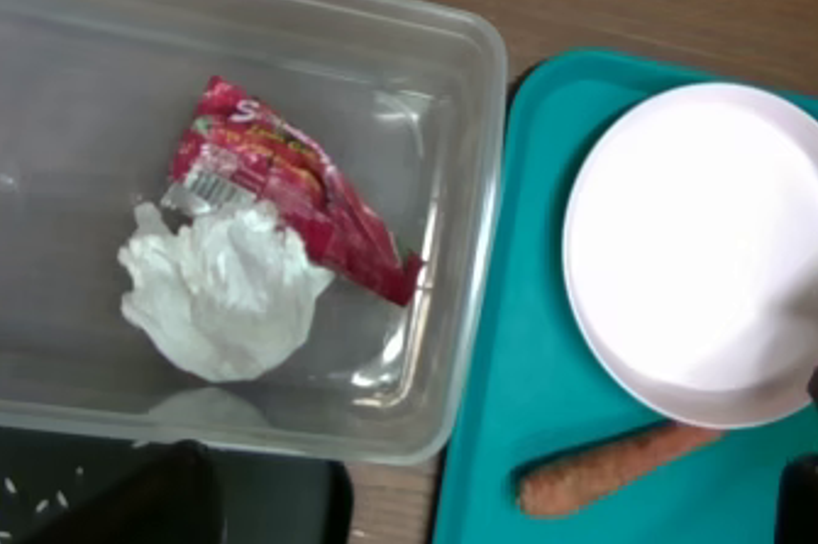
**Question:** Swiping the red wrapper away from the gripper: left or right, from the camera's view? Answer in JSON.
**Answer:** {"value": "left"}

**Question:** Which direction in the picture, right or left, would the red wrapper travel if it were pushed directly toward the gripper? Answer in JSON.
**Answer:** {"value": "right"}

